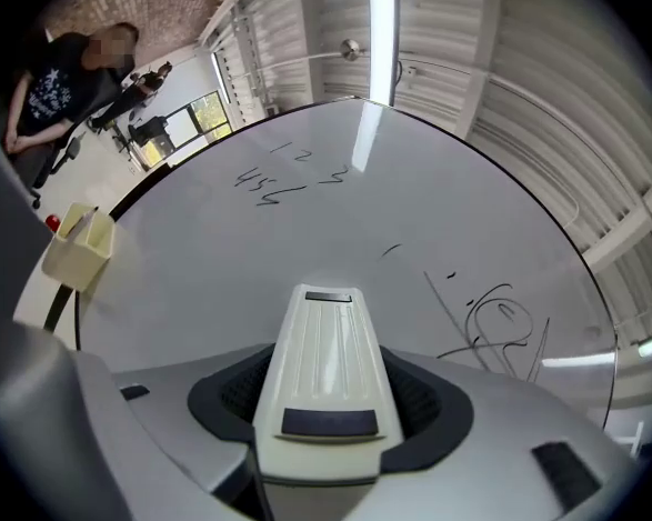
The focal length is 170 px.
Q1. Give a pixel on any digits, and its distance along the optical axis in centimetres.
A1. (261, 183), 20.1 centimetres

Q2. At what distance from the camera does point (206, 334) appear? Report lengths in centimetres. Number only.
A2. 11.7

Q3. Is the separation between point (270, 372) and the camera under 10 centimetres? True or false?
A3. true

